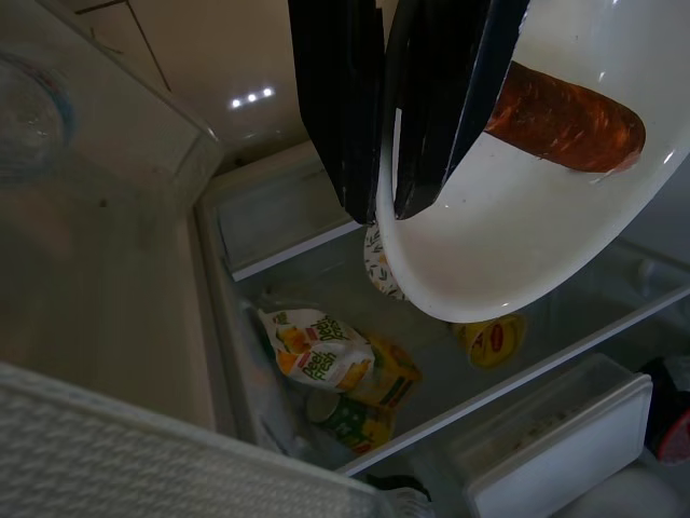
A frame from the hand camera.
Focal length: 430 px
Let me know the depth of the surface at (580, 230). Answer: Roughly 14.9cm
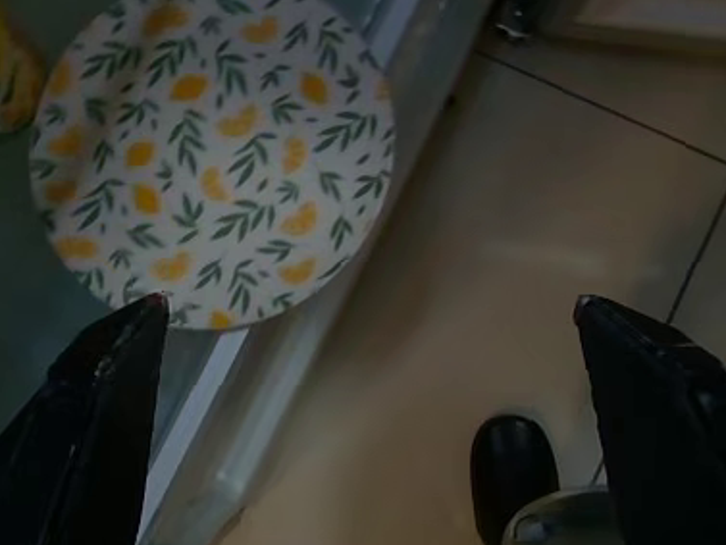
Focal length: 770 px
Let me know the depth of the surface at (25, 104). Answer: Roughly 27.4cm
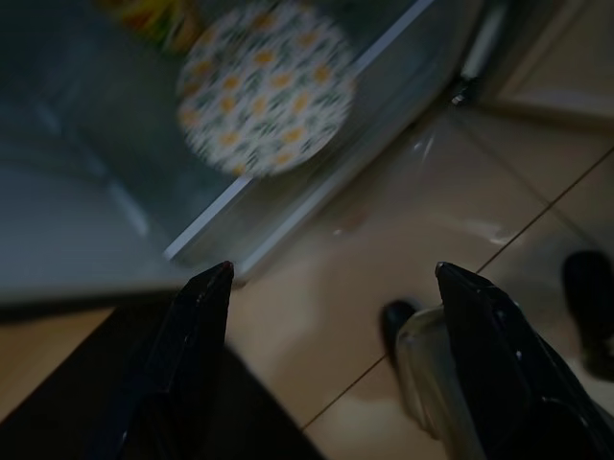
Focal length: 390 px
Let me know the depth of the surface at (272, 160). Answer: Roughly 27.2cm
